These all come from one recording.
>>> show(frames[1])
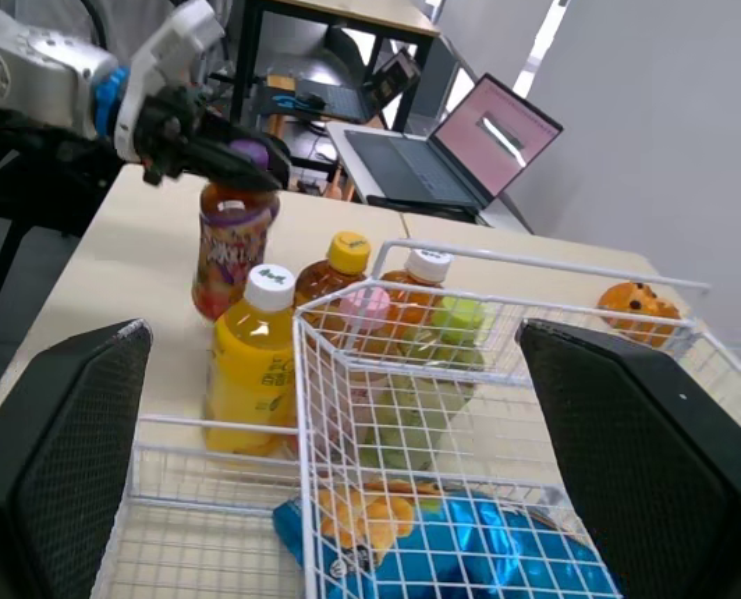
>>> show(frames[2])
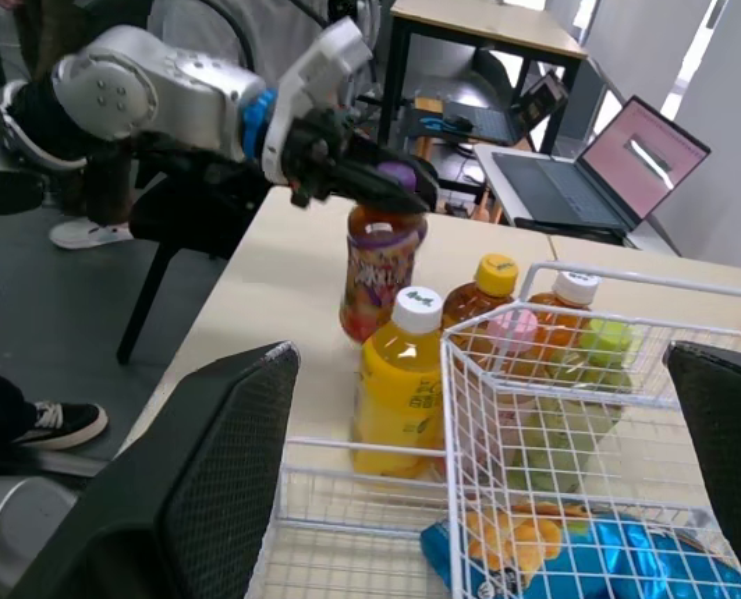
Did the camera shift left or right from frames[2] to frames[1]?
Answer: right
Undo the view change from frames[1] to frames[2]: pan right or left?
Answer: right
